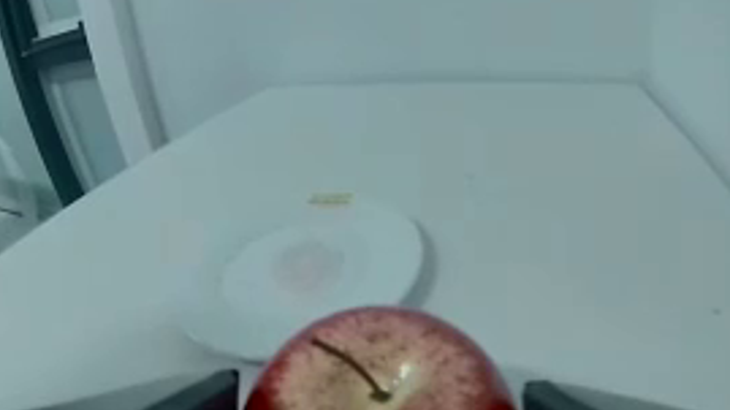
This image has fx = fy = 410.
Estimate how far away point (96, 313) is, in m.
0.243
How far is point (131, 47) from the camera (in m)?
0.753
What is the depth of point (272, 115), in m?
0.554
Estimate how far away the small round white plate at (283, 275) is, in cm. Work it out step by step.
True span ≈ 16.8 cm
Edges: (180, 325), (416, 226)
Span in pixels = √((416 − 180)² + (325 − 226)²) = 256 px
Distance from the camera = focal length × true span / span in pixels = 410 × 16.8 / 256 = 26.9 cm
